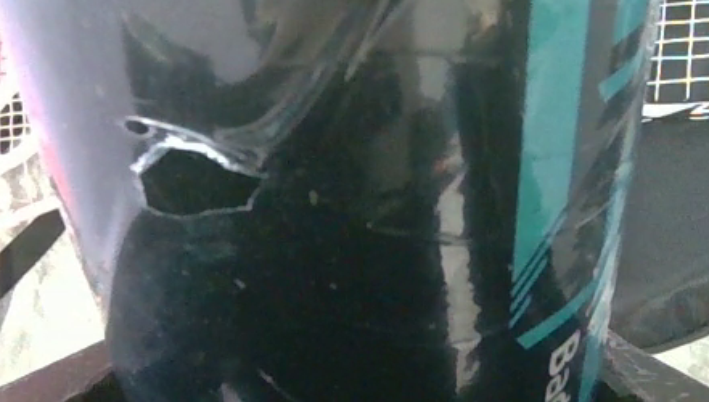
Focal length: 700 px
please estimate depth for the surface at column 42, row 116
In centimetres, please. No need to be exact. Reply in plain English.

Along the camera's viewing axis, the surface at column 42, row 116 is 7 cm out.

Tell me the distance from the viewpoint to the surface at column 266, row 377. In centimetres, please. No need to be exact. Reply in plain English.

The surface at column 266, row 377 appears at a camera distance of 7 cm.

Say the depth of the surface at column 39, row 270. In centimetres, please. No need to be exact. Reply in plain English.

The range from the camera to the surface at column 39, row 270 is 42 cm.

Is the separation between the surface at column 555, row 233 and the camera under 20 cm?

Yep.

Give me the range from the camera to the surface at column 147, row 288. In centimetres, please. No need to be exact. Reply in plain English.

The surface at column 147, row 288 is at a depth of 7 cm.

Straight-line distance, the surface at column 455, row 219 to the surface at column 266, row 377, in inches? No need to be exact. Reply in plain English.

A straight line from the surface at column 455, row 219 to the surface at column 266, row 377 would be 1 in long.

